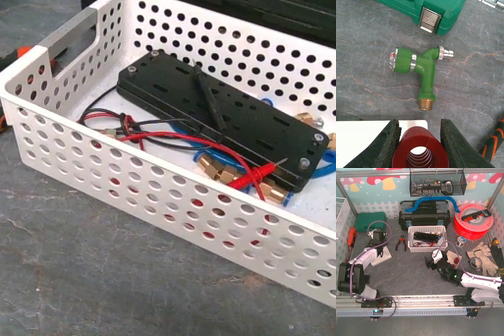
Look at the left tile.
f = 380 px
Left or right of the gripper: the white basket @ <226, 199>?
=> right
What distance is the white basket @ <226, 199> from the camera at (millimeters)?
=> ~233 millimetres
